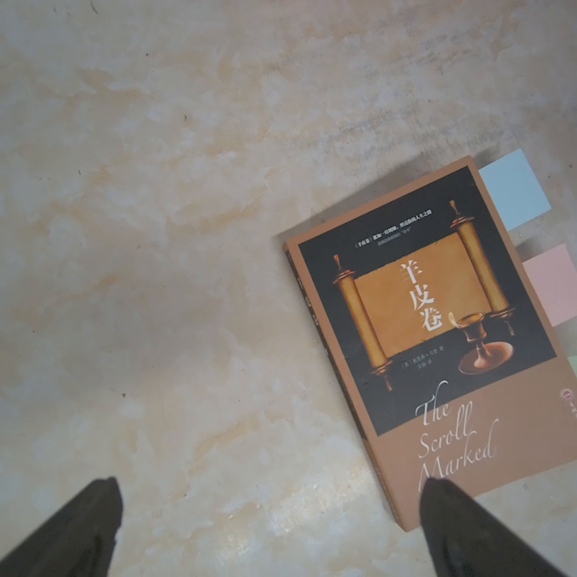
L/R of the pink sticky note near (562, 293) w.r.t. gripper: right
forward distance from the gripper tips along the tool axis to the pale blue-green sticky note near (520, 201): 0.186 m
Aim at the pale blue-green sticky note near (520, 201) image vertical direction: up
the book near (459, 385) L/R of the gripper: right
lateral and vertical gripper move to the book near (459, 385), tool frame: right: 0.136 m, down: 0.058 m
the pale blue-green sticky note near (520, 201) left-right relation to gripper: right
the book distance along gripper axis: 0.105 m
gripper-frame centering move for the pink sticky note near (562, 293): right: 0.246 m, down: 0.025 m
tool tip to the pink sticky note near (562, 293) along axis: 0.170 m
